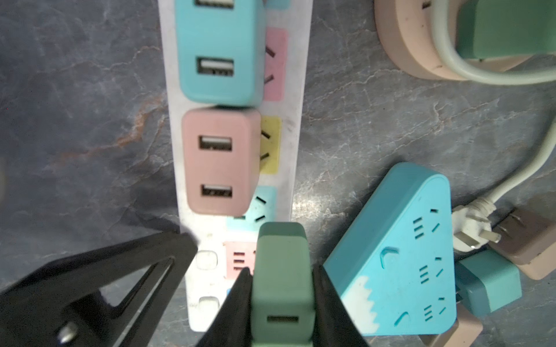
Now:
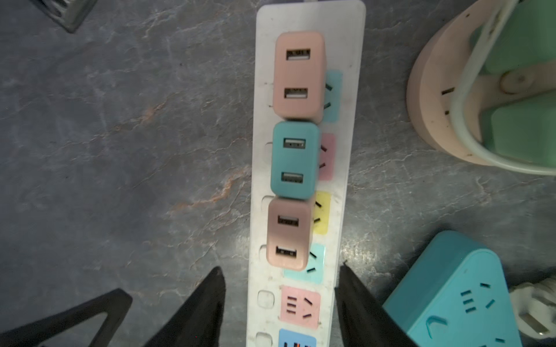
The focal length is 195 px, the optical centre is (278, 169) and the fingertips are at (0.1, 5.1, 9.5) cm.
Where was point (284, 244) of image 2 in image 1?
[214, 181]
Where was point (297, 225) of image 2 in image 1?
[231, 150]
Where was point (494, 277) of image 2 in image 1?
[442, 202]
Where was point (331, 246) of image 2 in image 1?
[283, 188]
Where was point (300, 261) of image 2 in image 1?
[238, 201]
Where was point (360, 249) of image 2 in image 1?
[315, 191]
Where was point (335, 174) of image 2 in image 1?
[286, 91]
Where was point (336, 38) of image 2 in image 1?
out of view
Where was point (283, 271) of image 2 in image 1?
[225, 223]
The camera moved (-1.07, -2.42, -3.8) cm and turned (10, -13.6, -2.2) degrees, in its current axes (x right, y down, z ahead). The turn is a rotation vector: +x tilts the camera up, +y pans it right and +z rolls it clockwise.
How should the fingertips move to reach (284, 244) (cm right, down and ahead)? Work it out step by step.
Match in image 1: (214, 181)
Lens distortion: small, but non-square pixels can throw off triangulation
Depth ≈ 11.7 cm
Right of the camera ≈ 0.4 cm
Down from the camera ≈ 4.2 cm
Offset = (right, down, depth) - fingertips = (0.4, 4.2, 11.7) - (0.1, 5.1, 9.5) = (0.3, -0.9, 2.2) cm
If I closed now, would that point be between the fingertips? no
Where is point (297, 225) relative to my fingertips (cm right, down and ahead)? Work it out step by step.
Match in image 1: (231, 150)
Lens distortion: small, but non-square pixels can throw off triangulation
Depth ≈ 11.5 cm
Right of the camera ≈ 1.1 cm
Down from the camera ≈ 3.1 cm
Offset = (right, down, depth) - fingertips = (1.1, 3.1, 11.5) - (0.1, 5.1, 9.5) = (1.0, -2.0, 2.0) cm
If I closed now, would that point be between the fingertips? no
